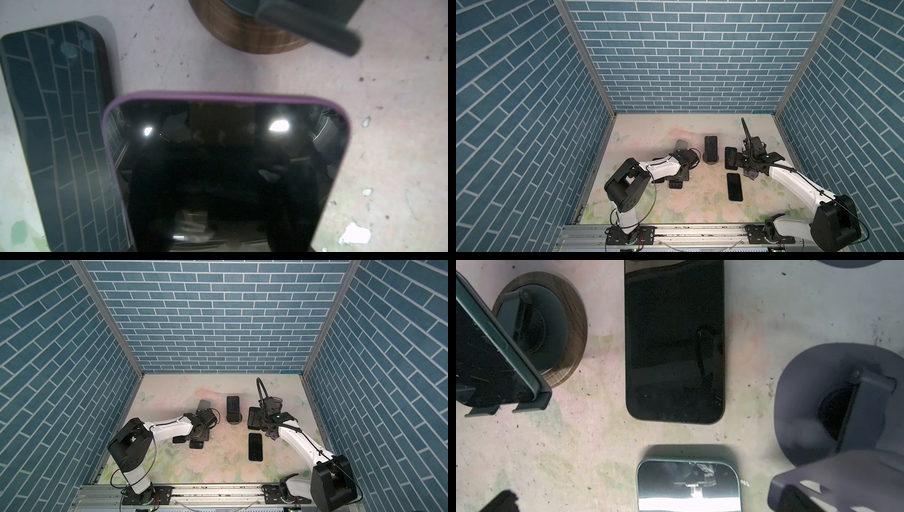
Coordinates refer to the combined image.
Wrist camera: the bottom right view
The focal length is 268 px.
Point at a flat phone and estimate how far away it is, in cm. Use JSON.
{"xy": [673, 306], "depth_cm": 19.2}
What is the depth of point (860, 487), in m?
0.123
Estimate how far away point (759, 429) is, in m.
0.181
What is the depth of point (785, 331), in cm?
17.8
